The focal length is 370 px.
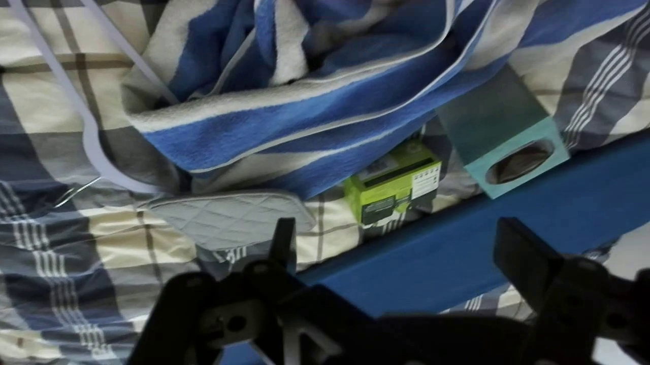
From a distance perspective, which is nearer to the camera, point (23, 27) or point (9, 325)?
point (23, 27)

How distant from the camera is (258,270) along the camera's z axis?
0.113m

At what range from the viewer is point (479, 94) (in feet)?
1.652

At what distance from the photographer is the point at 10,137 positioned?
0.444 m

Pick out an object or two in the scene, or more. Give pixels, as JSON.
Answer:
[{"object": "hanger", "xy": [92, 144]}]

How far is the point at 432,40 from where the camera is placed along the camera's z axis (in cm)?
38.1

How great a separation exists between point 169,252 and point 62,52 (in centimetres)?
36.5

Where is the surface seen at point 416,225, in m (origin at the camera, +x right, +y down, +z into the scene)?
(0.176, 0.081, 0.736)

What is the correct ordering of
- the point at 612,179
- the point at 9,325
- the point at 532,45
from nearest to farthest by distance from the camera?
the point at 532,45 → the point at 9,325 → the point at 612,179

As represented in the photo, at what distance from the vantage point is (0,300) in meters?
0.625

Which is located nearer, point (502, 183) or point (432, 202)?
point (502, 183)

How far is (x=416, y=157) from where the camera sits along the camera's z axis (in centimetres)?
57.4

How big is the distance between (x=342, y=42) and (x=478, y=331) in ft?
1.283

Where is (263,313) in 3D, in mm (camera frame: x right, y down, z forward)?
(-19, 39, 113)

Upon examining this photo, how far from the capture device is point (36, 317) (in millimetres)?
658

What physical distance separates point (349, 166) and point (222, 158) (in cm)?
17.3

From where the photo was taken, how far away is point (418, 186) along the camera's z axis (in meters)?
0.590

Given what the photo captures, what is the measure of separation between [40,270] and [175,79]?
43.3cm
